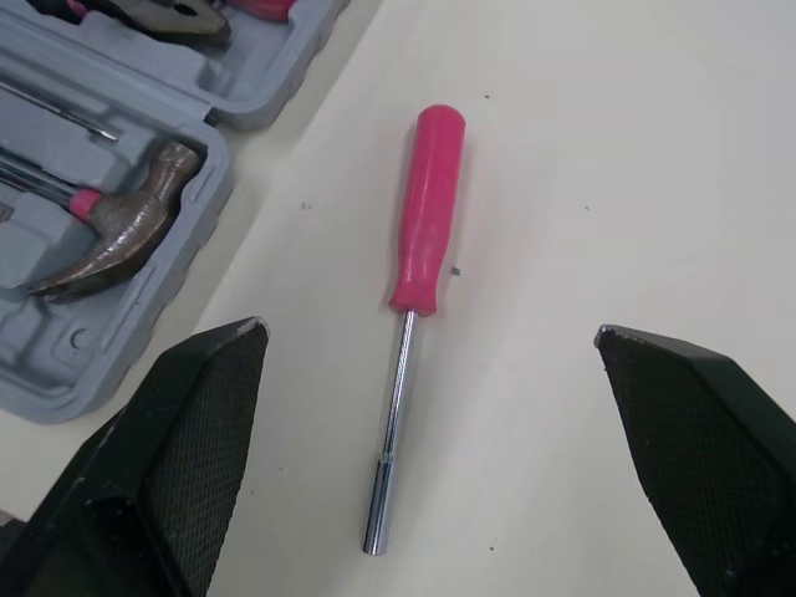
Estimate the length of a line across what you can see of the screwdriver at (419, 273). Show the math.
Physical span ≈ 17.3 cm
Edges: (381, 554), (442, 106)
Apparent span = √((442 - 381)² + (554 - 106)²) = 452 px
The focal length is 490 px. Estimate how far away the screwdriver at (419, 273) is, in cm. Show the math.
Depth = focal length · physical span / apparent span = 490 · 17.3 / 452 = 18.8 cm
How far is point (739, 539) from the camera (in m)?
0.063
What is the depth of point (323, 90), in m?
0.209
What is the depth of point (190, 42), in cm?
19.8
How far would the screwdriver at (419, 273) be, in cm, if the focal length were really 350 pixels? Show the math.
Depth = focal length · physical span / apparent span = 350 · 17.3 / 452 = 13.4 cm
